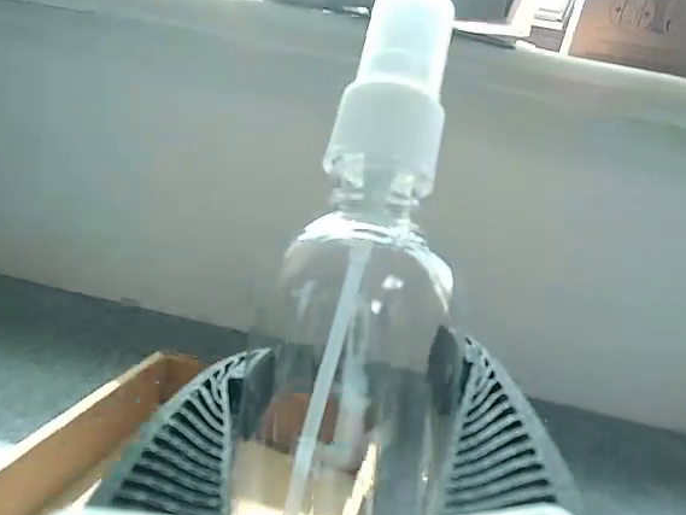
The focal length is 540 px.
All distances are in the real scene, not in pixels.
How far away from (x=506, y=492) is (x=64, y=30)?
1.521ft

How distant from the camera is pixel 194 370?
350mm

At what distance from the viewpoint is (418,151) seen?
0.134 metres

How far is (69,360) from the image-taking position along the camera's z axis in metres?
0.396

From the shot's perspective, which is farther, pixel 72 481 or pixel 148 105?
pixel 148 105

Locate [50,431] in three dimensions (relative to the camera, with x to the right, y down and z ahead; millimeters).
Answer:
(-139, 82, 266)

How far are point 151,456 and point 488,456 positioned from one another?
0.065m

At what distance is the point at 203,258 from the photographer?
0.466 m

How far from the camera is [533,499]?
9.5 centimetres

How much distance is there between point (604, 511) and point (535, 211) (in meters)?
0.206

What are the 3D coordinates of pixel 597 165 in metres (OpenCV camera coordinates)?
(0.184, -0.066, 0.387)

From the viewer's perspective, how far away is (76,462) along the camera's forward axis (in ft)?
0.946

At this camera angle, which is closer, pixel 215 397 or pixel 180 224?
pixel 215 397

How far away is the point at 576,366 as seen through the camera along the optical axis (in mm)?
437

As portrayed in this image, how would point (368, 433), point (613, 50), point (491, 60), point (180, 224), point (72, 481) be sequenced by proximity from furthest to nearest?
point (180, 224) > point (613, 50) > point (491, 60) > point (72, 481) > point (368, 433)

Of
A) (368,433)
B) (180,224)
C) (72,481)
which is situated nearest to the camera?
(368,433)

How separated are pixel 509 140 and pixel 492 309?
13.5 cm

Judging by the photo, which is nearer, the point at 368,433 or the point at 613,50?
the point at 368,433

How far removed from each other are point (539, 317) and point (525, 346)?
0.028 m

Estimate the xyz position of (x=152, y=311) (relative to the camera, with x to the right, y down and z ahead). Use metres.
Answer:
(-0.166, 0.047, 0.485)

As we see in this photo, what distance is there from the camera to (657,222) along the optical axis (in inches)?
15.45

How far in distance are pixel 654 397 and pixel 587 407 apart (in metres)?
0.052

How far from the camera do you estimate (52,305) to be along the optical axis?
46.7cm
